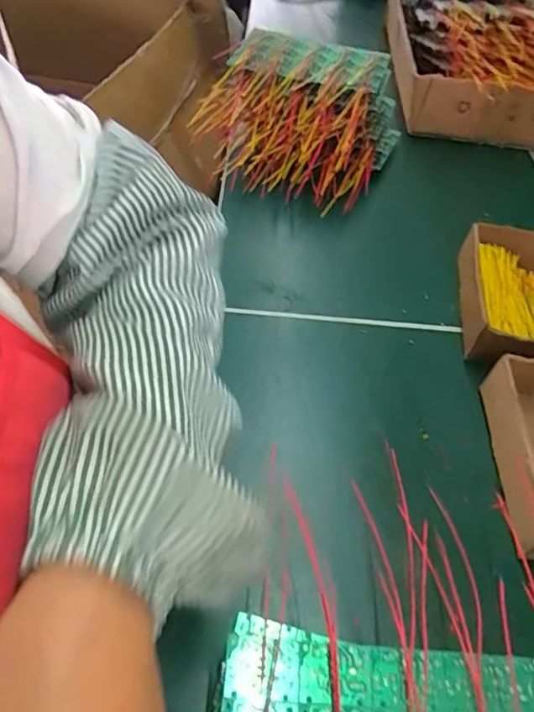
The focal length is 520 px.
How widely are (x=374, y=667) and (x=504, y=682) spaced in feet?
0.207

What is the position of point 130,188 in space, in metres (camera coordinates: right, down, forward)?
(-0.069, -0.085, 0.263)

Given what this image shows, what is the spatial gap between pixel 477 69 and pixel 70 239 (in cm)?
60.1

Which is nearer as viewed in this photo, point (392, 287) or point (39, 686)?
point (39, 686)

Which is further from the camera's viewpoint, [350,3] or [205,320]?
[350,3]

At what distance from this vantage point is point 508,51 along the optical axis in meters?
0.667

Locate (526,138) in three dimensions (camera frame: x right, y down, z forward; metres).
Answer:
(0.346, -0.291, 0.693)

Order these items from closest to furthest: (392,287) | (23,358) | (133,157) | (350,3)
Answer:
(23,358) < (133,157) < (392,287) < (350,3)

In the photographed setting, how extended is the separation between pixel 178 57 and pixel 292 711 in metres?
0.942

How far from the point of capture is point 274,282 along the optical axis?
0.493 metres

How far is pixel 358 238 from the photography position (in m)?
0.552

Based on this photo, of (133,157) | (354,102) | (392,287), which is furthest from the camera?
(354,102)

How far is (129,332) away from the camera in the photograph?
26.6cm

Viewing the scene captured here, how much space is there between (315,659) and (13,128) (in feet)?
0.918

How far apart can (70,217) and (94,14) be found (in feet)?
3.410

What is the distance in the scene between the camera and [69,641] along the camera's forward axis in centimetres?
16.1

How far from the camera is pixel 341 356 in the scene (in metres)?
0.448

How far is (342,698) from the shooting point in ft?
0.789

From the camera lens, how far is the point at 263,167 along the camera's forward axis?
57.3cm

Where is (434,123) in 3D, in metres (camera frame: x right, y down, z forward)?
(0.225, -0.313, 0.698)

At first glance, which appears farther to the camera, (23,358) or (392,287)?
(392,287)

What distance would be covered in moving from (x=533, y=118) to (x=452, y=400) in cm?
45.7

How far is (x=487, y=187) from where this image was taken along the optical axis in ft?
2.087
